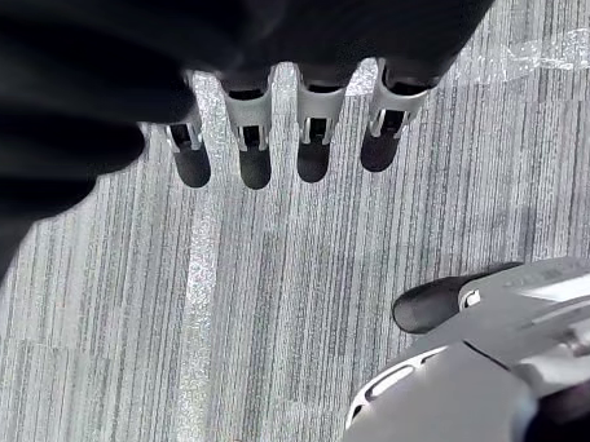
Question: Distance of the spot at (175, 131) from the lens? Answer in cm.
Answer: 13.5

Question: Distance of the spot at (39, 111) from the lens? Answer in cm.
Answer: 5.5

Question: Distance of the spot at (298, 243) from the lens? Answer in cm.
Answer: 62.0

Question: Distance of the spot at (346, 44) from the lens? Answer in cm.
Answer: 8.1

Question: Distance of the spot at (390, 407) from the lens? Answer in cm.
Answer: 13.9

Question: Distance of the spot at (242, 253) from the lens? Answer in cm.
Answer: 64.2

